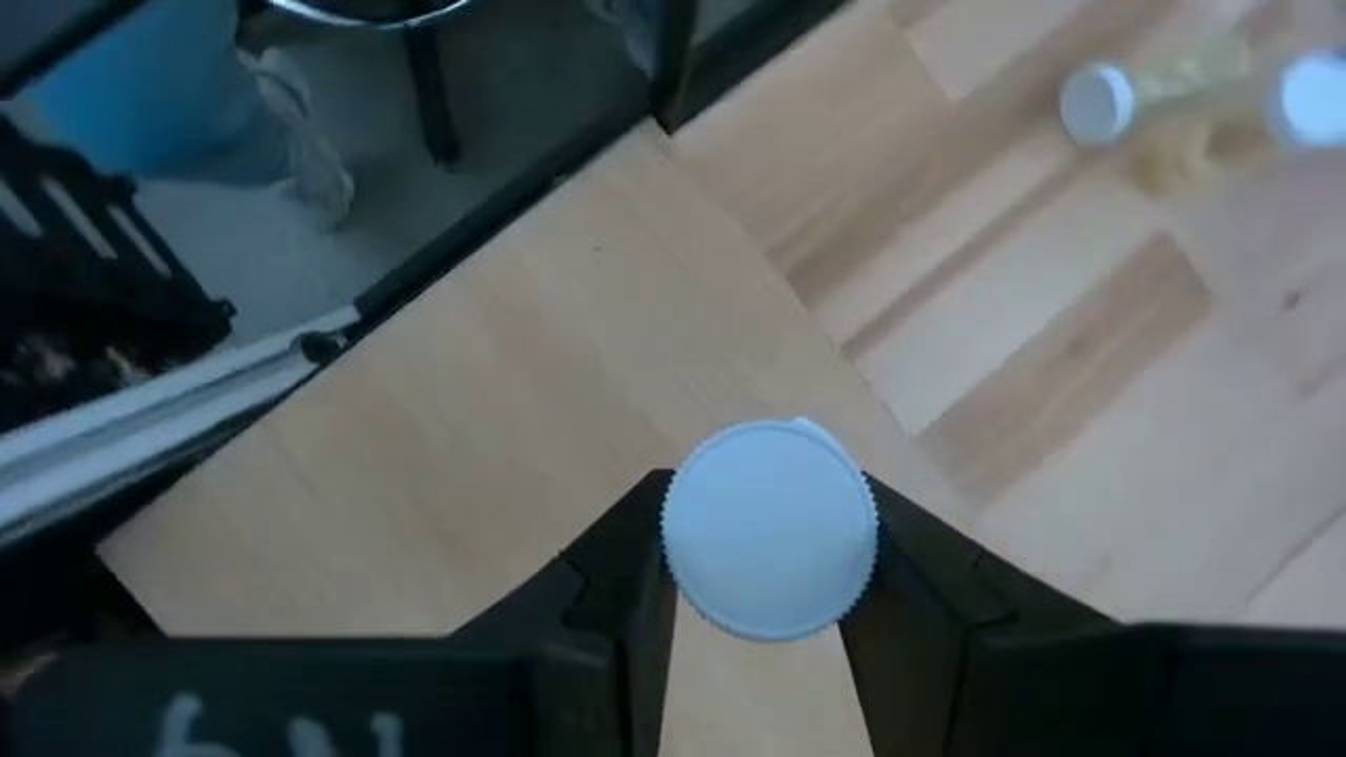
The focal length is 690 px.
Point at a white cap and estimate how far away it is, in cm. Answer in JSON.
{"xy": [768, 503], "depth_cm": 8.3}
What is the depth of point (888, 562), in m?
0.079
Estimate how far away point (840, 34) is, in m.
0.254
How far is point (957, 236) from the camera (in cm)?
25.5
